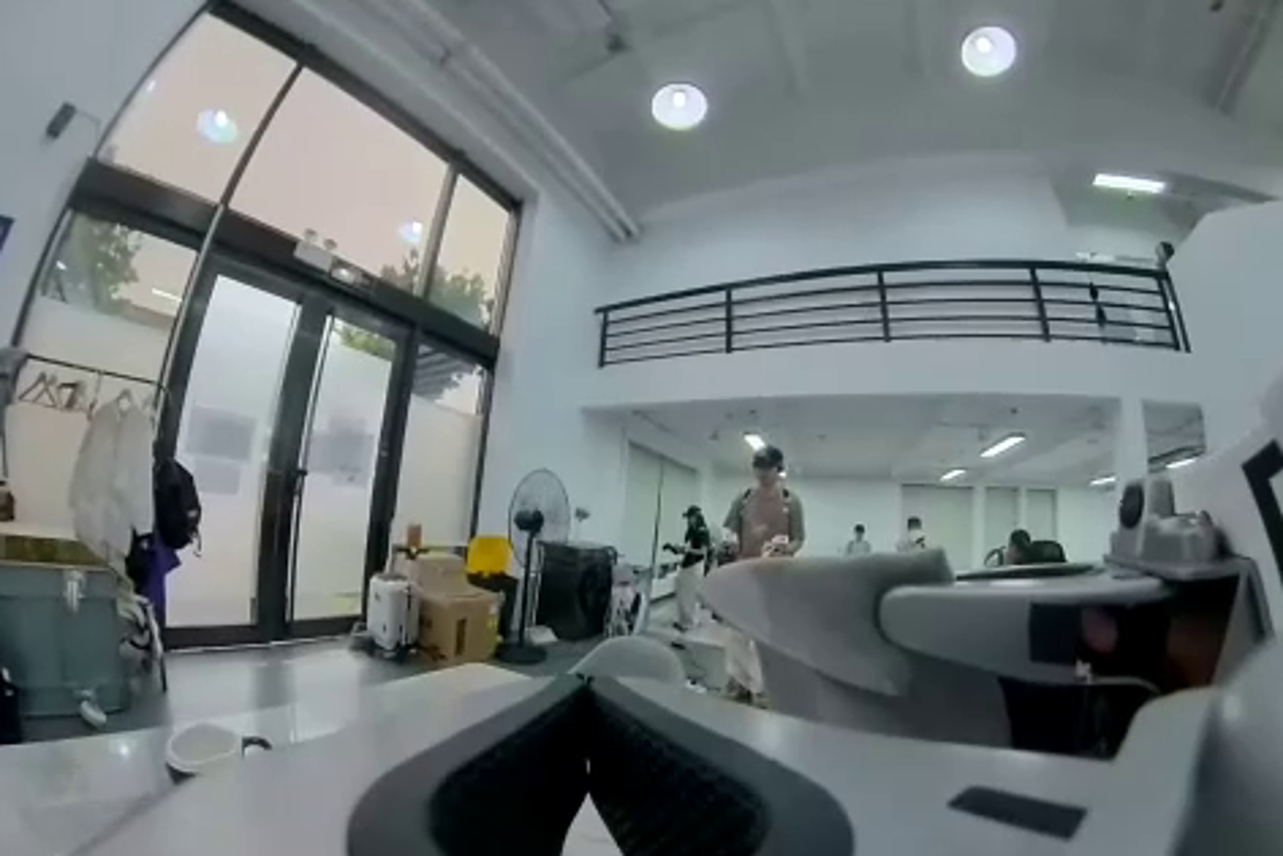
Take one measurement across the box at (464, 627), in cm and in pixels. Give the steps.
Actual size ≈ 54.4 cm
Edge pixels: (419, 627), (498, 627)
Size in the image = 498 − 419 = 79 px
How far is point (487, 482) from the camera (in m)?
3.68
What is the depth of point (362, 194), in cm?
260.7
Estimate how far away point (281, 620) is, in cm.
230.8
